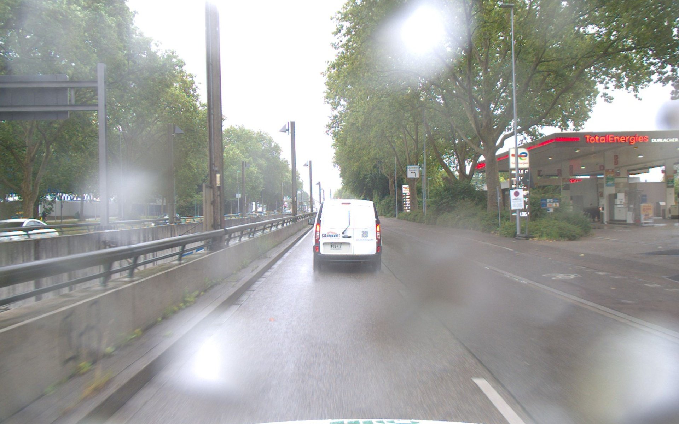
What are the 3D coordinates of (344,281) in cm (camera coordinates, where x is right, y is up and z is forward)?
(0, -157, 1290)

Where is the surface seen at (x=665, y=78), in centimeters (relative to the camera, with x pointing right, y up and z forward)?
(1468, 569, 2615)

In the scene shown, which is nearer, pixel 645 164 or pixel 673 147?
pixel 673 147

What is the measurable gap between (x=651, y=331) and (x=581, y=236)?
66.4 ft

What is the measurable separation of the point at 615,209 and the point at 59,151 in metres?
43.1

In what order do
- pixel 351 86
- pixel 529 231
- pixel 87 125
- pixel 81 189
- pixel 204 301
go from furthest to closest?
pixel 81 189 → pixel 87 125 → pixel 351 86 → pixel 529 231 → pixel 204 301

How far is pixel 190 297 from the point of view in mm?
8418

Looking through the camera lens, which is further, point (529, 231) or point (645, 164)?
point (645, 164)

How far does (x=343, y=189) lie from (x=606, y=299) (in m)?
6.24

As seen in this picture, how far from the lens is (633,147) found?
38745 millimetres

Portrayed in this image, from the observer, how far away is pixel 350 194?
45.2 ft

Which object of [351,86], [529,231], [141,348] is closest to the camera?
[141,348]

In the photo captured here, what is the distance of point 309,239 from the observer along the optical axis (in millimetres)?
13592

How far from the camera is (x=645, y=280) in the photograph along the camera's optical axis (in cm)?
1186

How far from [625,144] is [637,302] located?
30.5 meters

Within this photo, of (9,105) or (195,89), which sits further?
(195,89)

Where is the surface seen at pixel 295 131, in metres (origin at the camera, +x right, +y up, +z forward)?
(-3.19, 4.69, 36.44)

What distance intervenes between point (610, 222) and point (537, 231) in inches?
707

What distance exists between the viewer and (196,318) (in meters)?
7.61

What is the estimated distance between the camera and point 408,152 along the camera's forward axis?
71.2 m

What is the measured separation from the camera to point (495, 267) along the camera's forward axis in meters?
15.6

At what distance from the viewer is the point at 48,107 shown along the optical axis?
2484 cm

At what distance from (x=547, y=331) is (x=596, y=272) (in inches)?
285
